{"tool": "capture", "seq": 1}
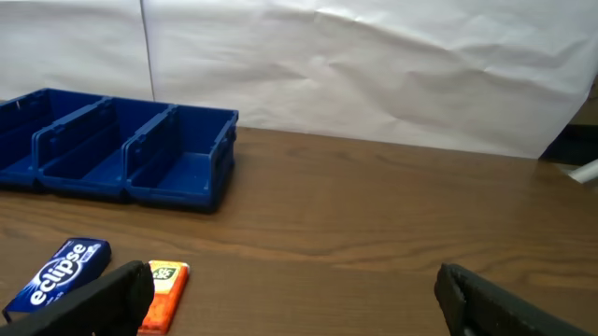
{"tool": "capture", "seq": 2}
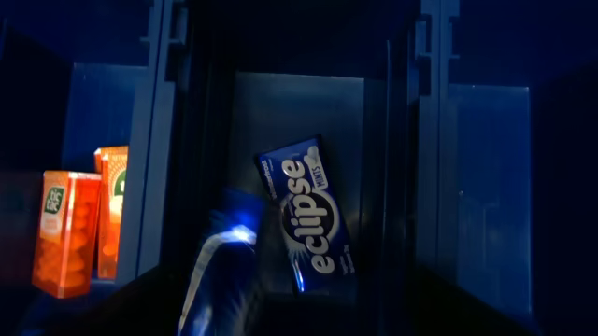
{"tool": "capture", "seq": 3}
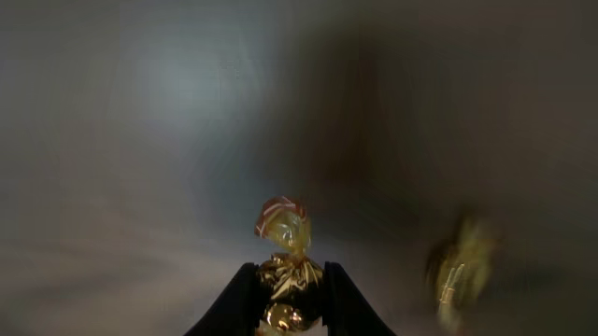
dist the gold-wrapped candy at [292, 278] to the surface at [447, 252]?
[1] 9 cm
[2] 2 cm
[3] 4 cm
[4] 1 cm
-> [1] 9 cm
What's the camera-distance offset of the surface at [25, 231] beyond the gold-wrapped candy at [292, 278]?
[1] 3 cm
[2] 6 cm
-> [2] 6 cm
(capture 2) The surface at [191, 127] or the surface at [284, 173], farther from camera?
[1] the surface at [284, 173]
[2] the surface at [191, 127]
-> [1] the surface at [284, 173]
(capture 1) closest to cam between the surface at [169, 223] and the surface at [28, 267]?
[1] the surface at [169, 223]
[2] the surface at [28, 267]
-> [2] the surface at [28, 267]
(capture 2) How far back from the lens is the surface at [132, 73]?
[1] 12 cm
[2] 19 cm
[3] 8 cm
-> [2] 19 cm
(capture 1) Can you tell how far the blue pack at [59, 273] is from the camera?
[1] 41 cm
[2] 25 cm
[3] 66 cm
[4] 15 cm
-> [2] 25 cm
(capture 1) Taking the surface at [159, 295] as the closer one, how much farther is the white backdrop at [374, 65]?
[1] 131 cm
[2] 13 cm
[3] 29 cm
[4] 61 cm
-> [3] 29 cm
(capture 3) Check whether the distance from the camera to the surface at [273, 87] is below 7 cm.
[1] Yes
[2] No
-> [2] No
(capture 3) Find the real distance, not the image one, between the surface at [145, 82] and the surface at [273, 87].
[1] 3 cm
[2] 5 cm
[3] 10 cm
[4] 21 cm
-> [2] 5 cm
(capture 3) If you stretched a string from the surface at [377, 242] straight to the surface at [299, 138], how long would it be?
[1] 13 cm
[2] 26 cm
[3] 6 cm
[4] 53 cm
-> [3] 6 cm
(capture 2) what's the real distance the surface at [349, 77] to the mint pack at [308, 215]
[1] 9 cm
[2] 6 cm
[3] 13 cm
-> [1] 9 cm
